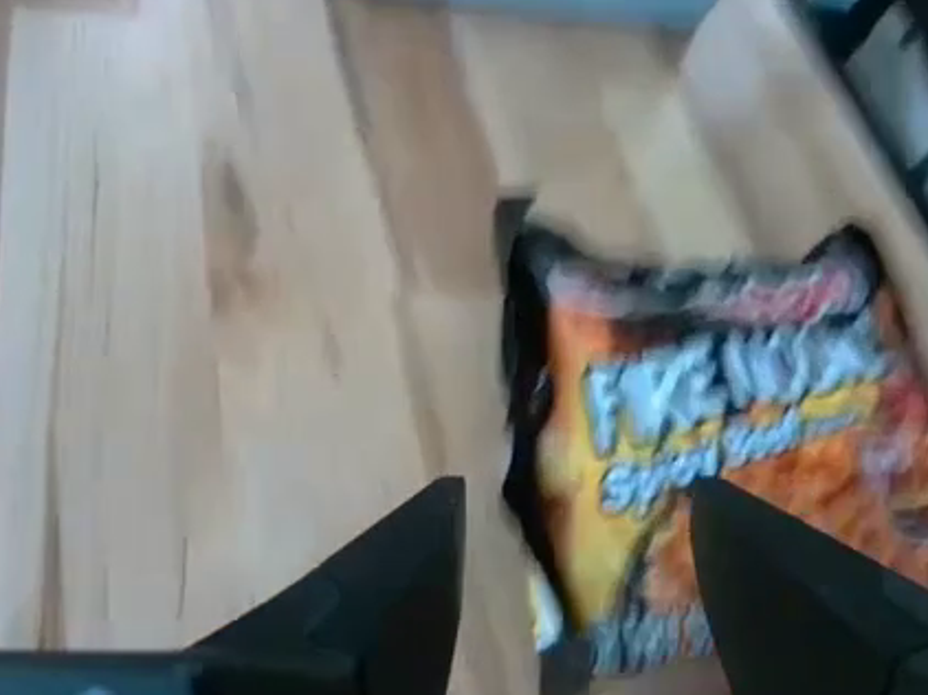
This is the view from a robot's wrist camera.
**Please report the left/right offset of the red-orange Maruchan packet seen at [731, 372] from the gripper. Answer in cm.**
4.0 cm to the right

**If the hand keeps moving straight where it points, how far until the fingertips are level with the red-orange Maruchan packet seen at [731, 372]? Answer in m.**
0.066 m

